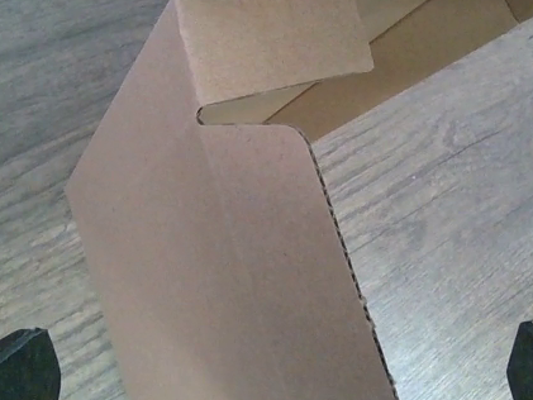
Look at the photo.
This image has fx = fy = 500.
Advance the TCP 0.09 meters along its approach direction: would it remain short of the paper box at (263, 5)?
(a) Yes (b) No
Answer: b
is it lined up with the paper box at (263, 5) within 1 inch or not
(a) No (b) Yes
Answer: a
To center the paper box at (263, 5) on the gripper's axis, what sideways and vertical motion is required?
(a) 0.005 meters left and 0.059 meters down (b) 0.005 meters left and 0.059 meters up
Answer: b
